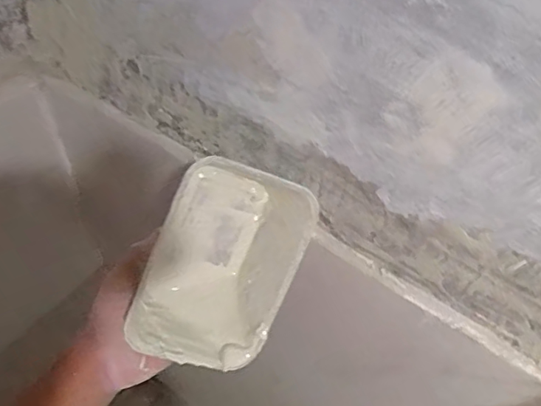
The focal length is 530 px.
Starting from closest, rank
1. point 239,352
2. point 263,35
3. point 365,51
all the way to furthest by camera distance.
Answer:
point 365,51, point 263,35, point 239,352

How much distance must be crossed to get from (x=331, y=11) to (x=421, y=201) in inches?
6.63

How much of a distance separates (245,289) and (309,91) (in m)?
0.192

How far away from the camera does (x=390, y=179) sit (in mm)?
439

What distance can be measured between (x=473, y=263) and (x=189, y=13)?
32.0cm

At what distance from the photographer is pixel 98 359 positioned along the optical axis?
0.472 metres

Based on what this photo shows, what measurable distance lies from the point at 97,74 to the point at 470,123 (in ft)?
1.373

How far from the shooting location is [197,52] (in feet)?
1.566

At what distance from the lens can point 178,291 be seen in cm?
49.7

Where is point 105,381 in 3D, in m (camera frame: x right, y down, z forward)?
(-0.148, 0.160, 0.477)

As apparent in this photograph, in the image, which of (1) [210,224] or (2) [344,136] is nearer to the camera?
(2) [344,136]

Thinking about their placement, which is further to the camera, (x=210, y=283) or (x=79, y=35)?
(x=79, y=35)

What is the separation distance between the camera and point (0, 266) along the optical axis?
92.6cm

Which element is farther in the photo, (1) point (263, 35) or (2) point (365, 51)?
(1) point (263, 35)

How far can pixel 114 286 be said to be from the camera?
46.6 cm

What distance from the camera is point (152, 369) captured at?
1.585ft

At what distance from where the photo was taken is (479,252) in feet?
1.432

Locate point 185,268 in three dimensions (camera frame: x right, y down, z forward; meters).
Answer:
(-0.080, 0.061, 0.497)

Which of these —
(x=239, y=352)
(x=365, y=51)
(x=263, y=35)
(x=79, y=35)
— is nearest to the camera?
(x=365, y=51)

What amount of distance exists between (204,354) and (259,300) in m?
0.067

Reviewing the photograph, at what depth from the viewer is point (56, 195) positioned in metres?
0.904

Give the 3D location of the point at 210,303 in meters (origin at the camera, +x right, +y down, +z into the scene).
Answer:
(-0.056, 0.094, 0.498)

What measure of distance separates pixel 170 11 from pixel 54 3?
172 millimetres
